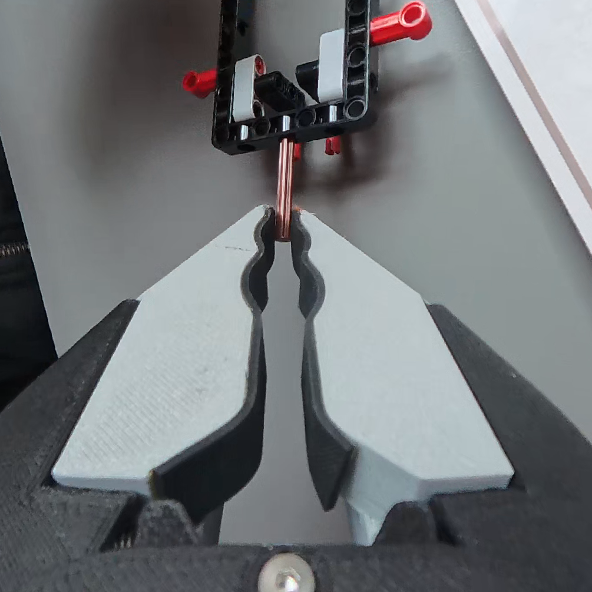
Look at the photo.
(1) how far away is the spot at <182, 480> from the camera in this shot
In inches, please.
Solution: 2.6 inches
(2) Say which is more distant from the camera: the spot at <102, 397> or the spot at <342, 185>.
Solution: the spot at <342, 185>
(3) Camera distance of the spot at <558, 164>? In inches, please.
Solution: 5.0 inches
